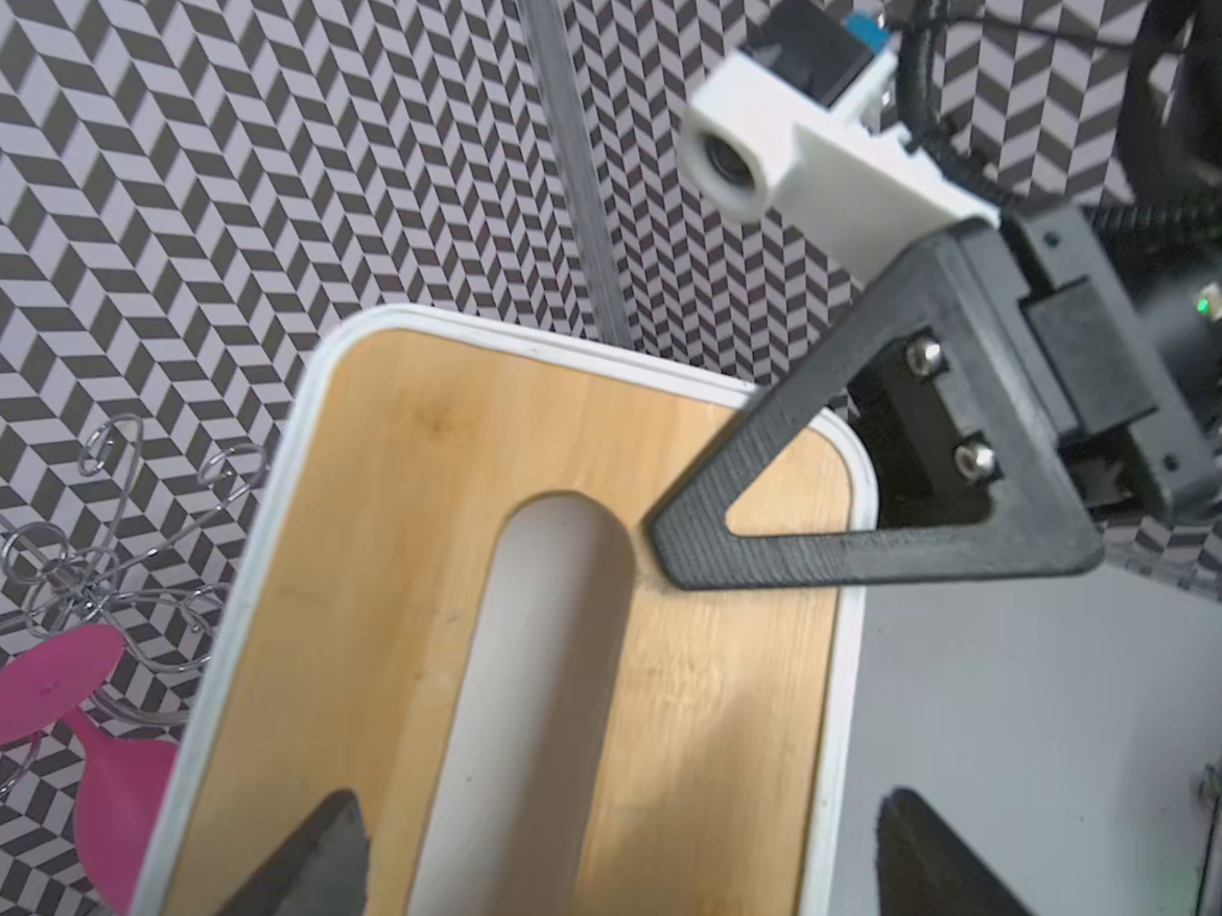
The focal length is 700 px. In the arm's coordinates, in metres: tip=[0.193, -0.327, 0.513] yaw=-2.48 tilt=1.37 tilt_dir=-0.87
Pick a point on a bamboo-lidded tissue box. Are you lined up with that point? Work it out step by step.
Bamboo-lidded tissue box: pixel (722, 717)
Going straight down, the gripper lands at: (624, 902)
Offset right in the image ≈ 0.021 m
Offset up in the image ≈ 0.022 m
Image right, in the arm's axes = (cos(yaw), sin(yaw)) = (cos(-2.48), sin(-2.48)) = (-0.789, -0.614)
Image up, in the arm's axes = (-sin(yaw), cos(yaw)) = (0.614, -0.789)
Move = offset right × image right + offset up × image up = 0.021 × (-0.789, -0.614) + 0.022 × (0.614, -0.789) = (-0.003, -0.030) m
Goal = tip + move = (0.193, -0.327) + (-0.003, -0.030) = (0.190, -0.357) m
Distance to move = √((-0.003)² + (-0.030)²) = 0.030 m
Lined up (within 0.02 m)? 0.030 ≥ 0.02, so no
